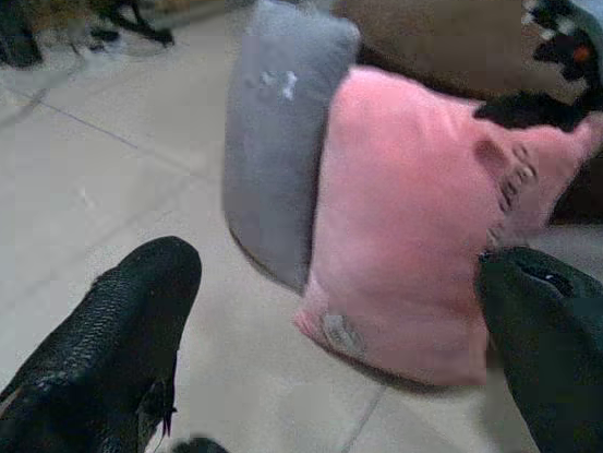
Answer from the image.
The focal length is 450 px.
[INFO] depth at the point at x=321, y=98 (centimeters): 57.3
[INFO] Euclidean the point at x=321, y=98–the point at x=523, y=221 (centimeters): 28.4
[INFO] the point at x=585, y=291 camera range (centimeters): 7.3
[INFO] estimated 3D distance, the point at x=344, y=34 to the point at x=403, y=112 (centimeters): 14.4
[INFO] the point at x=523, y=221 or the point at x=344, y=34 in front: point at x=523, y=221
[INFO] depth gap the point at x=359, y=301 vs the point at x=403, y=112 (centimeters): 9.2
